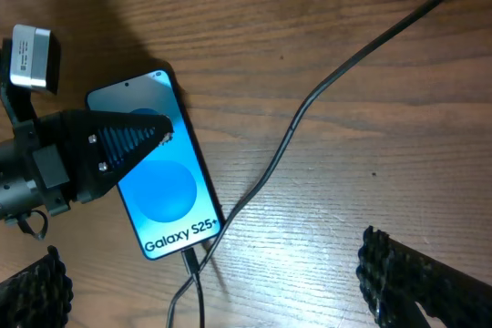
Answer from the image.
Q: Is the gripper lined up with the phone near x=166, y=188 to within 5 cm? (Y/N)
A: N.
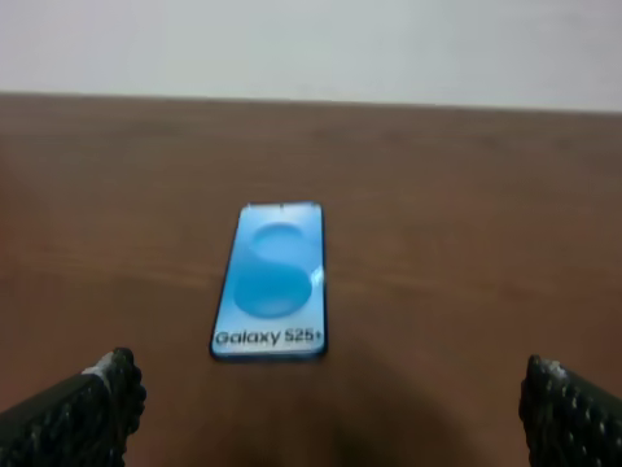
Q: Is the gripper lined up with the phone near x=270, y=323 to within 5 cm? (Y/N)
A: N.
